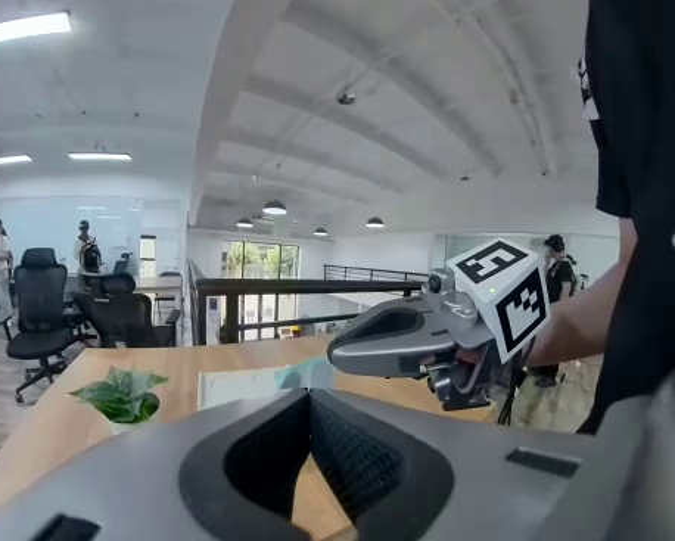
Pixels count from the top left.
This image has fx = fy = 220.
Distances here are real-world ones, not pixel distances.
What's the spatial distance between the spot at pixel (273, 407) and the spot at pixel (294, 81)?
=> Straight line: 159.5 in.
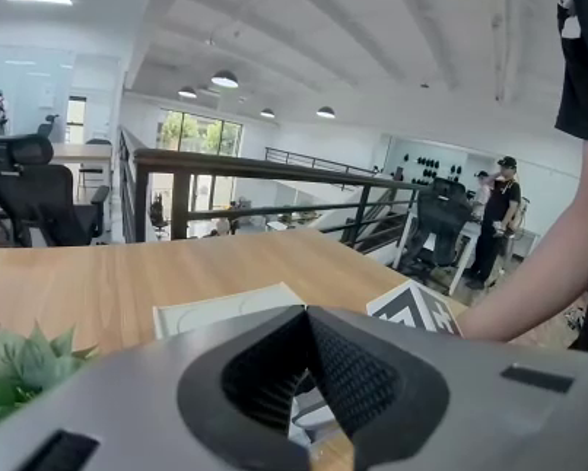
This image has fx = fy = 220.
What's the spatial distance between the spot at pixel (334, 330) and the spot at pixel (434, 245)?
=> Straight line: 90.0 in.
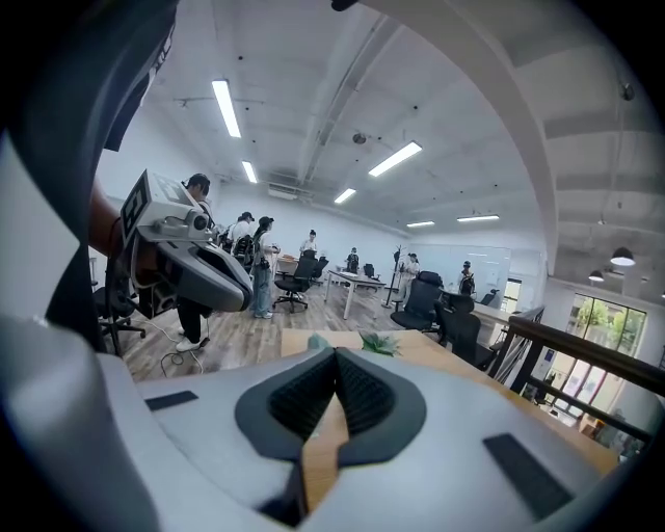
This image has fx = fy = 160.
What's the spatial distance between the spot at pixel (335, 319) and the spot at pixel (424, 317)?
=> Straight line: 59.4 in.
